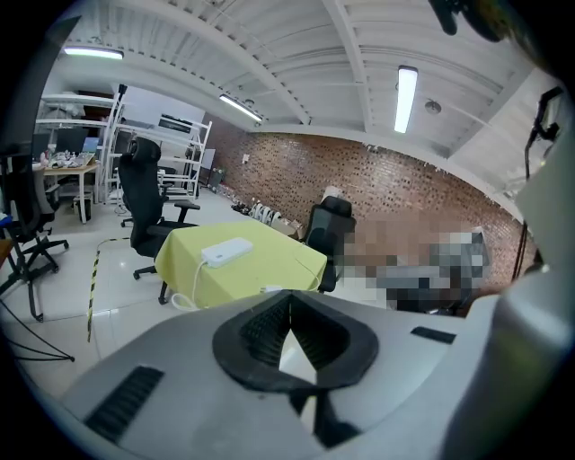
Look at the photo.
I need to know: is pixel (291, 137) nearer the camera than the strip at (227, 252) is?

nope

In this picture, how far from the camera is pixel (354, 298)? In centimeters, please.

160.9

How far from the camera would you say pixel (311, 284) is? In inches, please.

20.5

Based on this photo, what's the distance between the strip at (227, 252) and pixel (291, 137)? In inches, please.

139.7

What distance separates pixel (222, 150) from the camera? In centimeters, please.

475.4

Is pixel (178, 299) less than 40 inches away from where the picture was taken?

yep

